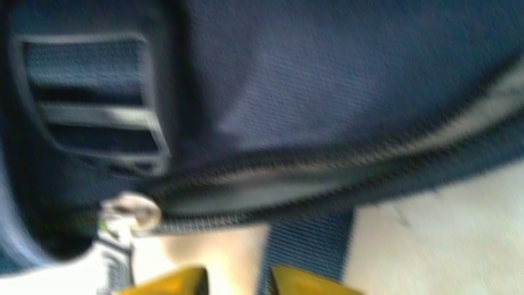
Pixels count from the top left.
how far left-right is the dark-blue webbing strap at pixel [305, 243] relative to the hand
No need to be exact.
2 centimetres to the right
